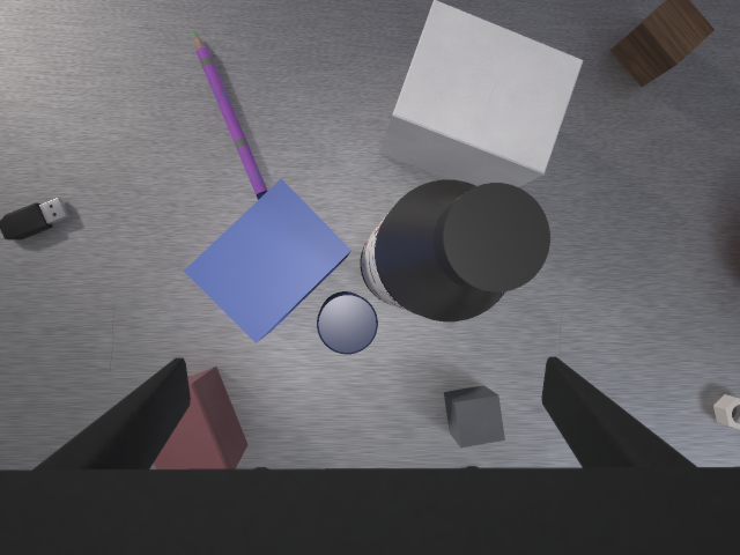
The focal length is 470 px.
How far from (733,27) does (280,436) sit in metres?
0.41

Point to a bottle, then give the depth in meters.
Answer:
[467, 249], 0.127 meters

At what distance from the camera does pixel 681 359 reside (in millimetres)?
314

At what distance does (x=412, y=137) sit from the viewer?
0.25 meters

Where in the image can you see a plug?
(32,219)

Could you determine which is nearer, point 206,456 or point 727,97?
point 206,456

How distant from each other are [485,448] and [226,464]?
16.1cm

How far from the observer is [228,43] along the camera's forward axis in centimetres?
29.3

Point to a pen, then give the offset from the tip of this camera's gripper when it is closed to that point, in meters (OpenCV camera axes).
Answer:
[230,118], offset (-0.084, -0.126, 0.150)

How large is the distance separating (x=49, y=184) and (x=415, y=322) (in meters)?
0.24

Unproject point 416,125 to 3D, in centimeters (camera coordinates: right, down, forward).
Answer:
(2.3, -7.6, 23.4)

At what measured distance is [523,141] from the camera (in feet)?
0.78

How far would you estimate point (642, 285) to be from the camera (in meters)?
0.31

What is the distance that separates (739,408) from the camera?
31.4cm

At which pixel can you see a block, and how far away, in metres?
(268, 261), 0.233 metres

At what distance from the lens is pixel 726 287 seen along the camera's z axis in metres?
0.32

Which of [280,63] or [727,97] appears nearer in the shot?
[280,63]

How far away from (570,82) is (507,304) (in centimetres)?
13.5

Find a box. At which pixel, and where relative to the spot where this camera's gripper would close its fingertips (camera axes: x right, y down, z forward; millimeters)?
(480,102), offset (56, -117, 100)

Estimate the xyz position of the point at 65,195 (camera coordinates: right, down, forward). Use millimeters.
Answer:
(-184, -49, 284)

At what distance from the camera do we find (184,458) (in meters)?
0.24

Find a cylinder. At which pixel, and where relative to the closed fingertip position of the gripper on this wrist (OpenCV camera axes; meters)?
[347, 323], offset (-0.011, -0.006, 0.107)

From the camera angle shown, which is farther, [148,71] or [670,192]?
[670,192]
